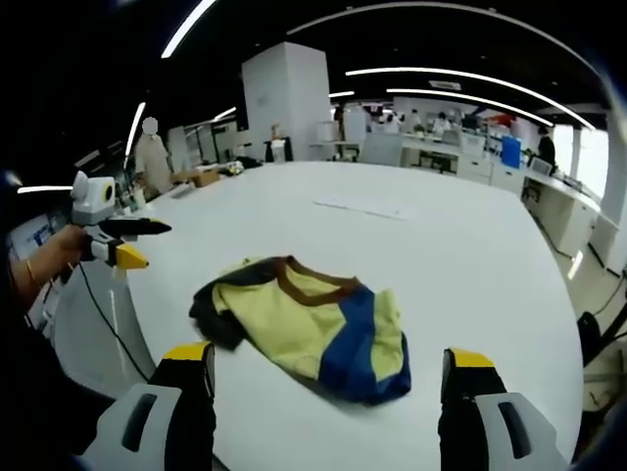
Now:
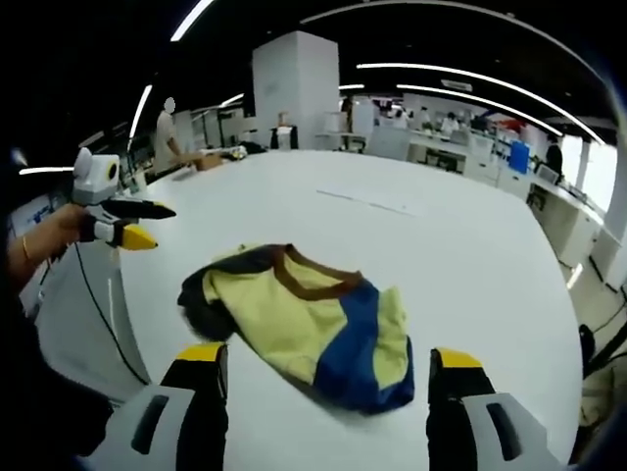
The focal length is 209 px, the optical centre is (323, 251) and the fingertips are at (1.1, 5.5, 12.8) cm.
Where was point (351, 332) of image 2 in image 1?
[350, 331]
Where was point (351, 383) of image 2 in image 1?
[351, 376]
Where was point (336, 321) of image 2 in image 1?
[336, 323]
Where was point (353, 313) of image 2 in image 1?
[351, 315]
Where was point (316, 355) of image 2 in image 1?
[320, 354]
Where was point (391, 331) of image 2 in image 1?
[387, 328]
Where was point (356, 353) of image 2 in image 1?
[354, 350]
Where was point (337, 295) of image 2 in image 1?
[336, 300]
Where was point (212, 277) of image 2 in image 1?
[220, 290]
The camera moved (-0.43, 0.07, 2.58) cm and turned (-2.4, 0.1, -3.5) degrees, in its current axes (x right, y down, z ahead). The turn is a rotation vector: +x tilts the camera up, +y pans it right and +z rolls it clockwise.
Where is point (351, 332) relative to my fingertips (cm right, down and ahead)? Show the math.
In image 1: (350, 331)
Lens distortion: small
Without the rotation = (350, 331) rotated by (2.4, -0.1, 3.5) degrees = (345, 323)
Disparity in y = 323 − 332 = -9 px, too small to triangulate
Depth ≈ 19.4 cm
Right of the camera ≈ 2.7 cm
Down from the camera ≈ 7.9 cm
From the fingertips = (right, down, depth) − fingertips = (2.7, 7.9, 19.4) − (1.1, 5.5, 12.8) = (1.6, 2.4, 6.6) cm
Would the fingertips close on that exact spot? no
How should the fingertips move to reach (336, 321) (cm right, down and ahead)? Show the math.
In image 1: (336, 323)
Lens distortion: small
Without the rotation = (336, 323) rotated by (2.4, -0.1, 3.5) degrees = (331, 314)
Disparity in y = 314 − 321 = -7 px, too small to triangulate
Depth ≈ 22.1 cm
Right of the camera ≈ 1.4 cm
Down from the camera ≈ 7.7 cm
From the fingertips = (right, down, depth) − fingertips = (1.4, 7.7, 22.1) − (1.1, 5.5, 12.8) = (0.3, 2.2, 9.3) cm
Would the fingertips close on that exact spot? no
